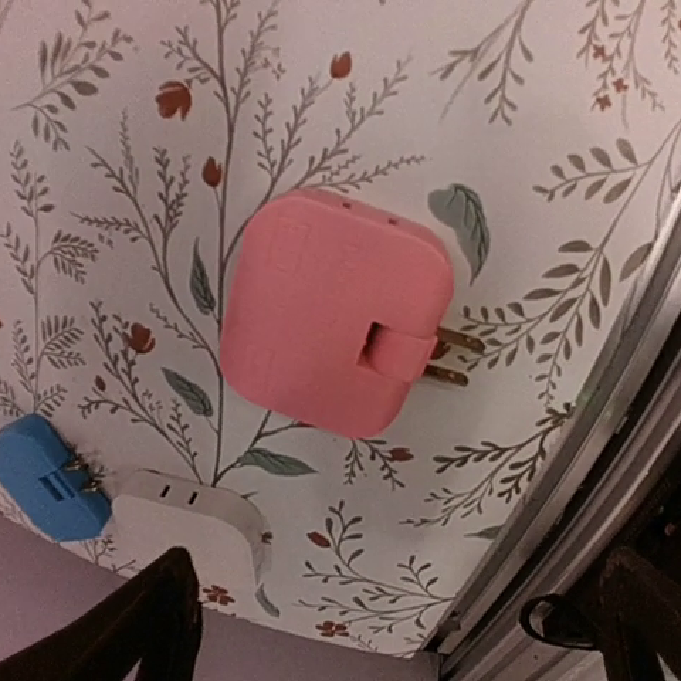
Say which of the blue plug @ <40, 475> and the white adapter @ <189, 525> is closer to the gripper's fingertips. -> The white adapter.
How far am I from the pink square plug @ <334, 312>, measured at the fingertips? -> Approximately 69 mm.
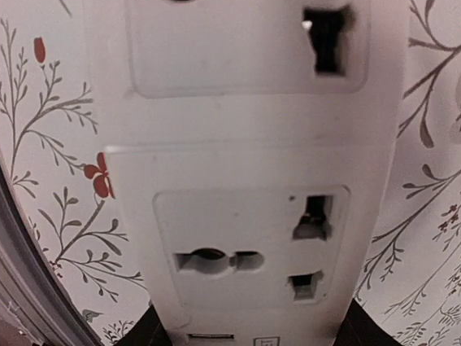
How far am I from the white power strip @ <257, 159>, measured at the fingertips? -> Approximately 70 mm.
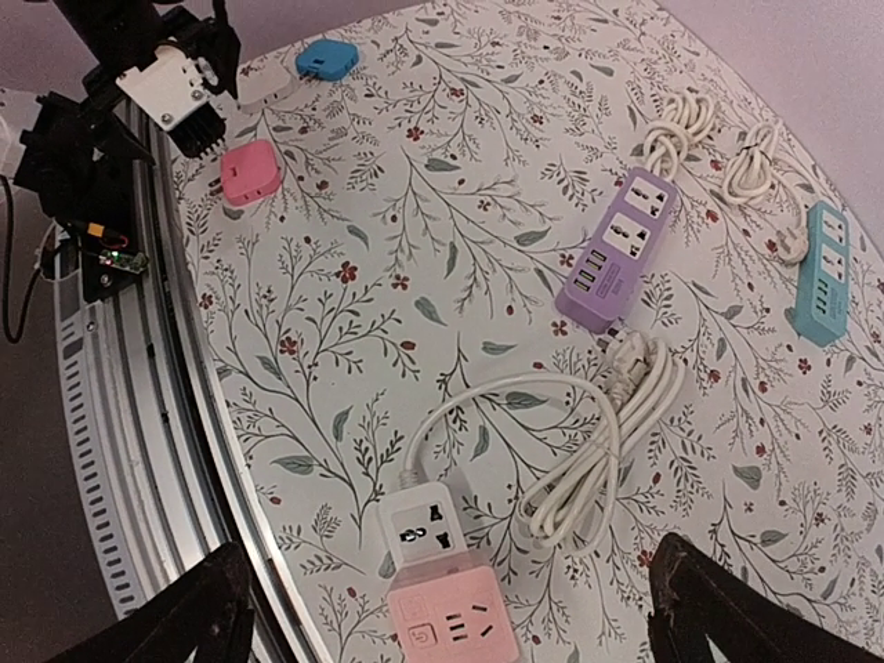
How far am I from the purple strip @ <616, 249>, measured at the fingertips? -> Approximately 318 mm.
